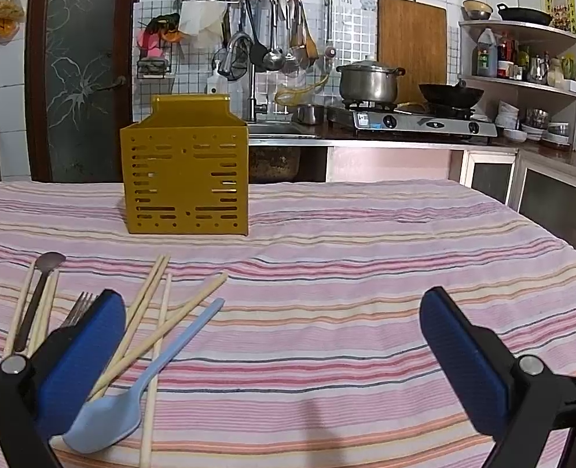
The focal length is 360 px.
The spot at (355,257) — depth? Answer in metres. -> Somewhere near 0.377 m.
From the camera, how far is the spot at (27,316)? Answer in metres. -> About 0.237 m from the camera.
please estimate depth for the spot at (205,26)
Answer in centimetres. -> 131.2 cm or so.
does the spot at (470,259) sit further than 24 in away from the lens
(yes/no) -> no
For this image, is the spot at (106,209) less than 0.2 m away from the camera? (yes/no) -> no
